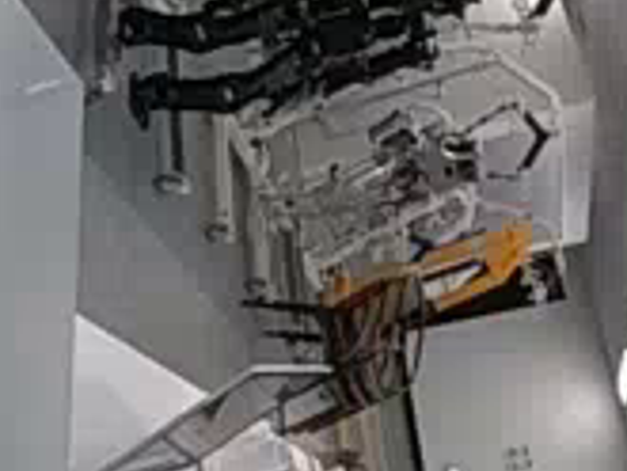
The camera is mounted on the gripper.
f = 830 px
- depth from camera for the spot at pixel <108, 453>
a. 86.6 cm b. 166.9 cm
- a
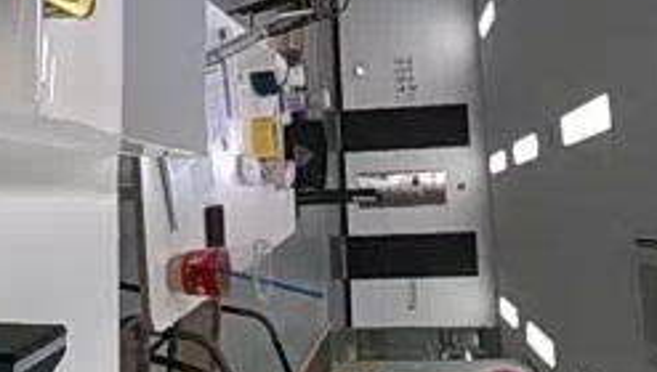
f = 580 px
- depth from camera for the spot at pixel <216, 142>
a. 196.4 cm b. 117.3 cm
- b
